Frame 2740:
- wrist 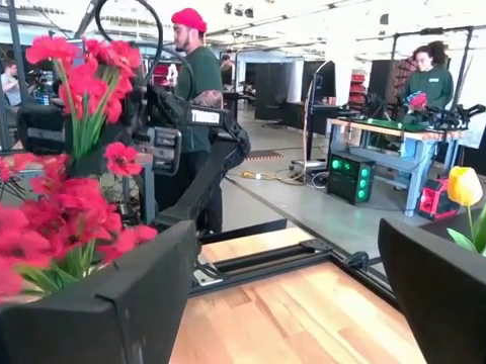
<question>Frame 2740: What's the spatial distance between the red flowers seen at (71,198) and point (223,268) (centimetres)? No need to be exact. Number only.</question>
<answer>46</answer>
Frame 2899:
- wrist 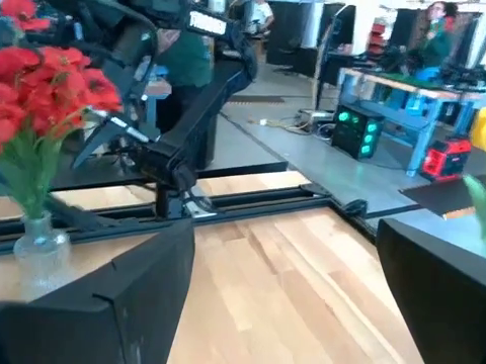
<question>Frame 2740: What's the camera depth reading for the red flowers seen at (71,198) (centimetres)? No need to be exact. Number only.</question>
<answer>32</answer>
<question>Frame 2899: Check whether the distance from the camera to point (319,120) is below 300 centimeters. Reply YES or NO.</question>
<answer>NO</answer>
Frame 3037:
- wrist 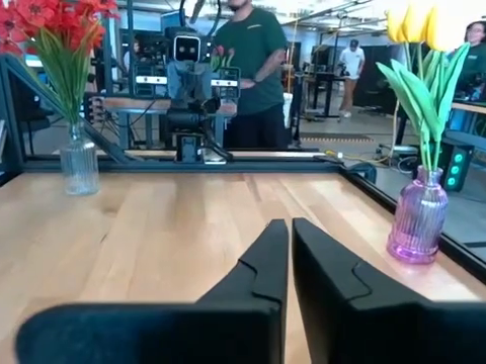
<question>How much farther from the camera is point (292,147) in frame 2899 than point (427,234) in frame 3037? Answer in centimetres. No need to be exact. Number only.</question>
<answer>307</answer>
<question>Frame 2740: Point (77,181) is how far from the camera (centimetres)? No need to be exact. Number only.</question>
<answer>32</answer>
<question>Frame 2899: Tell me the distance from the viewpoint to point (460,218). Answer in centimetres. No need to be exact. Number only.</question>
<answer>252</answer>
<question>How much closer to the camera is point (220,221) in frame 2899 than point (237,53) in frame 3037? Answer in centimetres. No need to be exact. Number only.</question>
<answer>126</answer>
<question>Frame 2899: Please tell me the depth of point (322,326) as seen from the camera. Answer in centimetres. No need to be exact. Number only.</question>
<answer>46</answer>
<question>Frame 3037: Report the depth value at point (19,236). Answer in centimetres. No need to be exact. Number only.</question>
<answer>46</answer>
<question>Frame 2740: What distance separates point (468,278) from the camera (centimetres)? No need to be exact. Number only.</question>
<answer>6</answer>
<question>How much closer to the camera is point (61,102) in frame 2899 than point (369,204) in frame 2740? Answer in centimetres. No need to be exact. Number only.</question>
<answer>315</answer>
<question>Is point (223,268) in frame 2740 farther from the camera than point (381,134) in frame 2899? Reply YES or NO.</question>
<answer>NO</answer>
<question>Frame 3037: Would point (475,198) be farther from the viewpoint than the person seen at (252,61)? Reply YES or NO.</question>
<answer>YES</answer>
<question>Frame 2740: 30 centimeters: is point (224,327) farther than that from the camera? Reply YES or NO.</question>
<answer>YES</answer>
